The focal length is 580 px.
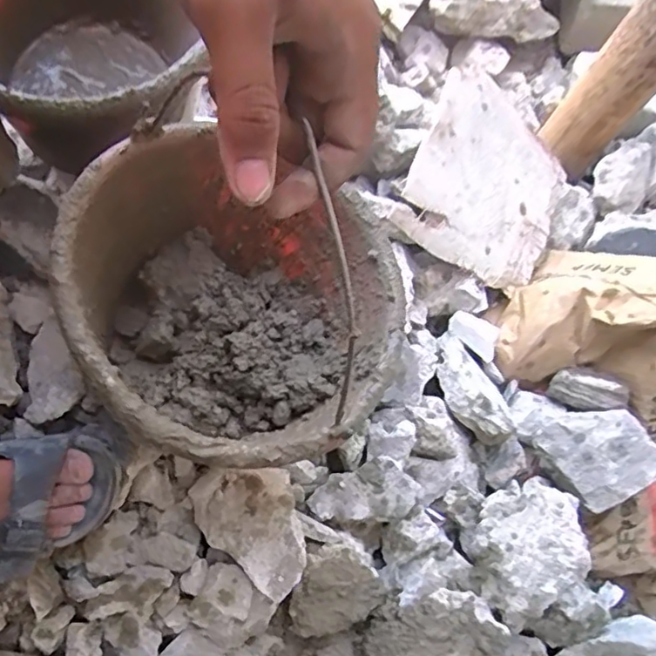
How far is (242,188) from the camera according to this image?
0.222m

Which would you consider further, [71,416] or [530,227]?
[530,227]

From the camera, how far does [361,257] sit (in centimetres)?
46.1

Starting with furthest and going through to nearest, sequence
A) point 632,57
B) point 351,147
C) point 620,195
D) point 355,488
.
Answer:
point 620,195, point 632,57, point 355,488, point 351,147

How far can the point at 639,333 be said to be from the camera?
2.403ft

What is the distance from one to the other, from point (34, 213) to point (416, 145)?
463 millimetres

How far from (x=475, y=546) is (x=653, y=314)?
32.7 cm

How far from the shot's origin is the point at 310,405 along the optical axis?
17.12 inches

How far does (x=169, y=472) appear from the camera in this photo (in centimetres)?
55.9

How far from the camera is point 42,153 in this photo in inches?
20.75

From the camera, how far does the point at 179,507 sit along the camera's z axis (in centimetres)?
54.7

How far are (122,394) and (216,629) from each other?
32.1 centimetres

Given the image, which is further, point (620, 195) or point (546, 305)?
point (620, 195)

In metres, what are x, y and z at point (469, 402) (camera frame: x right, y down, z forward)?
(0.160, 0.093, 0.711)

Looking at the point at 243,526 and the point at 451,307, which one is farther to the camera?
the point at 451,307

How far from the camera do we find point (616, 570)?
0.794m

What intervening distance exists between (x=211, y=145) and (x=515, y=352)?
1.622ft

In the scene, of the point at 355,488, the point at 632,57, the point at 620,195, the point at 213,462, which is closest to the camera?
the point at 213,462

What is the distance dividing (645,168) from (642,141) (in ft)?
0.177

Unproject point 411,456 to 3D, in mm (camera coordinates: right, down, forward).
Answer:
(92, 151, 675)

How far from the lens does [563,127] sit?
96.2cm

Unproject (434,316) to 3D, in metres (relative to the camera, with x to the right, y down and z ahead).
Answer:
(0.133, -0.008, 0.815)

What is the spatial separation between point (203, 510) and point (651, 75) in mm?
771
